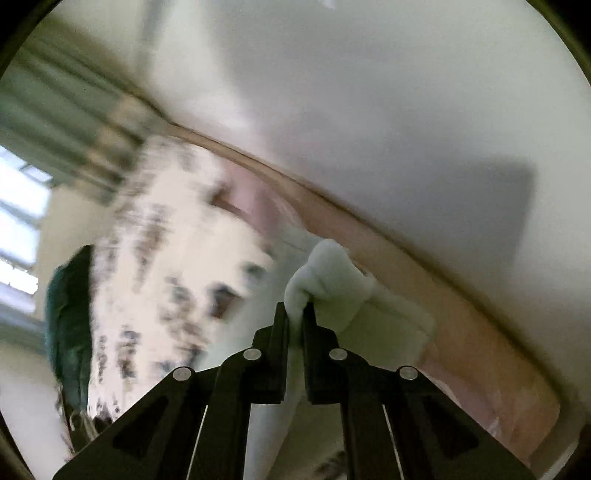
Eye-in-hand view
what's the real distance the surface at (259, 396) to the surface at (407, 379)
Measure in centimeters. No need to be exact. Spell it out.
five centimetres
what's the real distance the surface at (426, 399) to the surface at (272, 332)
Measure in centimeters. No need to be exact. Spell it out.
seven centimetres
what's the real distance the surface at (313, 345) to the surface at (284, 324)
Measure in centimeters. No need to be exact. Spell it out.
two centimetres
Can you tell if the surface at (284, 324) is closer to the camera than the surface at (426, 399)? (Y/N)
N
